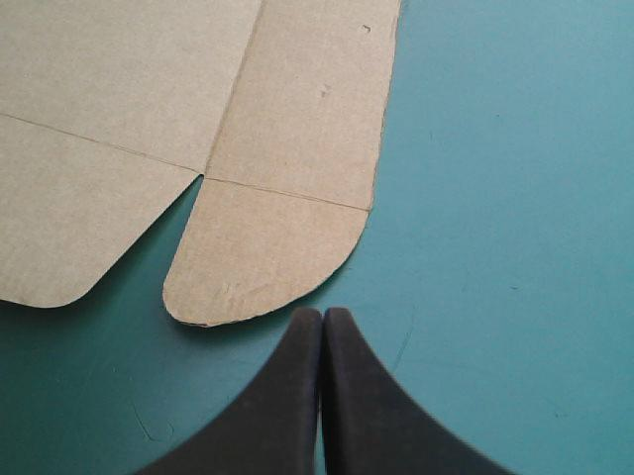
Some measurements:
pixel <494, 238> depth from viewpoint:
28.1 centimetres
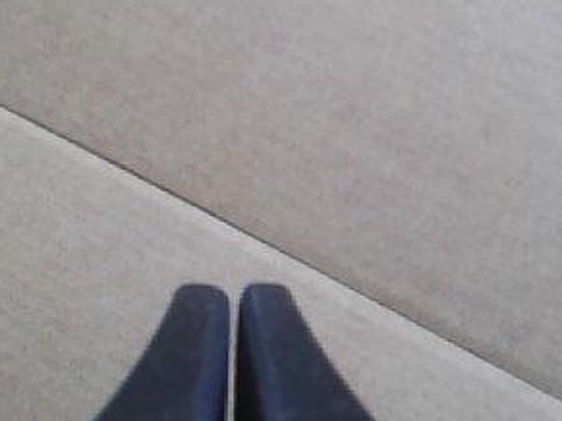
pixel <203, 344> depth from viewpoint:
10.2 centimetres
